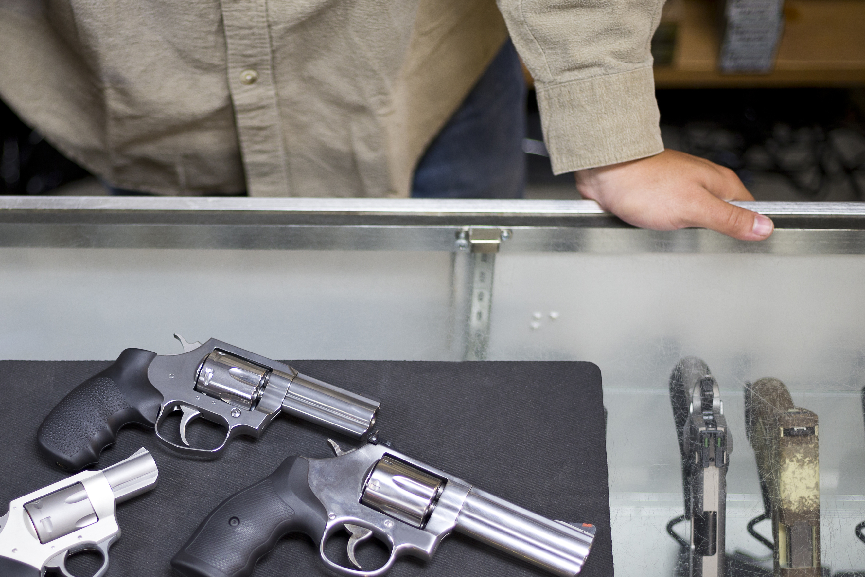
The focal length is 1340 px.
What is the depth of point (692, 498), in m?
0.912
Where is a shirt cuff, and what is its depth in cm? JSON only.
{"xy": [600, 119], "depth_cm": 95.8}
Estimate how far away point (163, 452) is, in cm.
92.3
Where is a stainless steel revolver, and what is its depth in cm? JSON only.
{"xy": [367, 515], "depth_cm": 87.2}
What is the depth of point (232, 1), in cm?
98.2
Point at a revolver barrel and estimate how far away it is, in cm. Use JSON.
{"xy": [527, 533], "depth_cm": 85.5}
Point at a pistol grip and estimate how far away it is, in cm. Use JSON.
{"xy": [251, 528], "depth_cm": 86.1}
